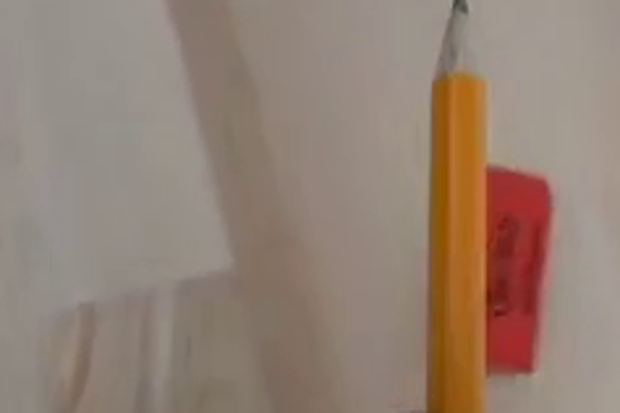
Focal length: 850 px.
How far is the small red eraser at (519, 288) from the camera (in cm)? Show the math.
Actual size ≈ 4.8 cm
Opposite edges: (519, 173), (519, 372)
Size in pixels = 372 − 173 = 199 px
Distance from the camera = focal length × actual size ÷ size in pixels = 850 × 4.8 ÷ 199 = 20.5 cm
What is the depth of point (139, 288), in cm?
18.1
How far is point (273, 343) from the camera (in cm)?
18.6
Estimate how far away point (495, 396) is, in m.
0.197
